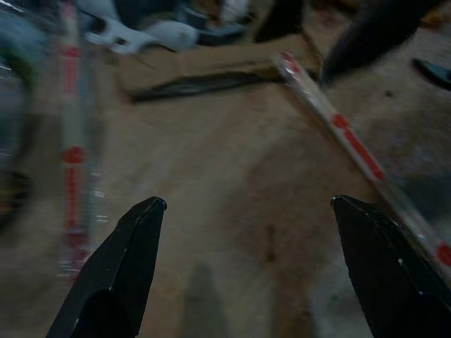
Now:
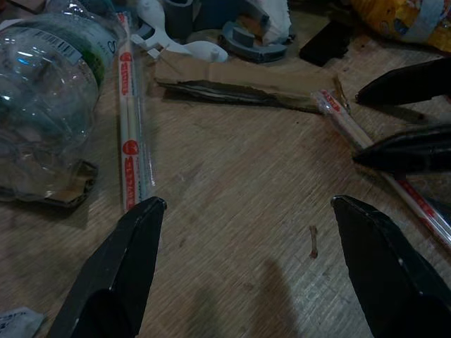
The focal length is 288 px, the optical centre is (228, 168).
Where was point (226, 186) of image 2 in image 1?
[175, 188]
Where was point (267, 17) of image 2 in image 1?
out of view
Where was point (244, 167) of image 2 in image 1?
[195, 165]
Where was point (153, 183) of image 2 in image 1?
[94, 190]
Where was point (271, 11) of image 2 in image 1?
out of view
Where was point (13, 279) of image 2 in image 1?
out of view
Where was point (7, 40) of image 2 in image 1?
out of view
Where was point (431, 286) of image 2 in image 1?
on the gripper
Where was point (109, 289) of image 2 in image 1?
on the gripper
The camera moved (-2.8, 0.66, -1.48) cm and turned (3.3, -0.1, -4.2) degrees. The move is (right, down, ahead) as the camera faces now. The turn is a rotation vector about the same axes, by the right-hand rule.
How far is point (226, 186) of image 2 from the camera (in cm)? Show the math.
Same point in image 1: (175, 188)
Lens distortion: small
Corrected for the turn = (175, 188) rotated by (-3.3, 0.1, 4.2) degrees = (173, 201)
Parallax in x = 173 − 226 = -53 px
Pixels from centre = 173 − 228 = -55 px
Depth = (focal length × move right − pixels from centre × move ahead) / parallax = (288 × (-2.8) − (-55) × (-1.48)) / (-53) = (-806.4 − 81.4) / (-53) = -887.8 / (-53) = 16.8 cm
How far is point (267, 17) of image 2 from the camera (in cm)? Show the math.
Same point in image 1: out of view, so can't triangulate
Depth by eye ≈ 24.6 cm
